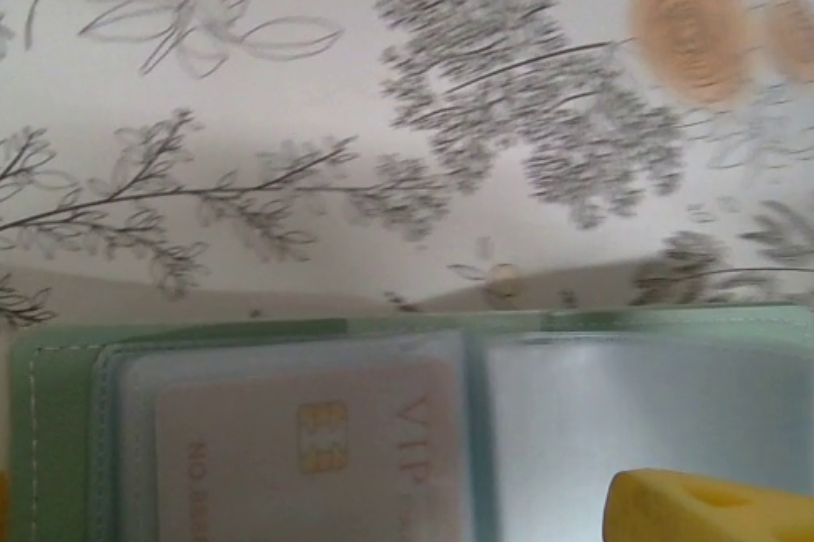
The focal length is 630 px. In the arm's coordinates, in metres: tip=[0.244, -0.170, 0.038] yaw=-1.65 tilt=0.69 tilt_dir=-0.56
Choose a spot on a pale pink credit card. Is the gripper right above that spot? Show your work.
Pale pink credit card: at (314, 486)
Spot straight below the gripper: (311, 479)
Offset right in the image ≈ 0.001 m
Offset up in the image ≈ -0.001 m
Image right, in the arm's axes = (cos(yaw), sin(yaw)) = (cos(-1.65), sin(-1.65)) = (-0.079, -0.997)
Image up, in the arm's axes = (-sin(yaw), cos(yaw)) = (0.997, -0.079)
Move = offset right × image right + offset up × image up = 0.001 × (-0.079, -0.997) + (-0.001) × (0.997, -0.079) = (-0.001, -0.001) m
Goal = tip + move = (0.244, -0.170) + (-0.001, -0.001) = (0.243, -0.171) m
Distance to move = √((-0.001)² + (-0.001)²) = 0.001 m
Lined up (within 0.02 m)? 0.001 < 0.02, so yes
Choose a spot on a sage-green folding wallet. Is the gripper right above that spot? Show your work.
Sage-green folding wallet: at (541, 393)
Spot straight below the gripper: (311, 479)
Offset right in the image ≈ 0.051 m
Offset up in the image ≈ 0.012 m
Image right, in the arm's axes = (cos(yaw), sin(yaw)) = (cos(-1.65), sin(-1.65)) = (-0.079, -0.997)
Image up, in the arm's axes = (-sin(yaw), cos(yaw)) = (0.997, -0.079)
Move = offset right × image right + offset up × image up = 0.051 × (-0.079, -0.997) + 0.012 × (0.997, -0.079) = (0.008, -0.052) m
Goal = tip + move = (0.244, -0.170) + (0.008, -0.052) = (0.252, -0.222) m
Distance to move = √(0.008² + (-0.052)²) = 0.053 m
Lined up (within 0.02 m)? 0.053 ≥ 0.02, so no
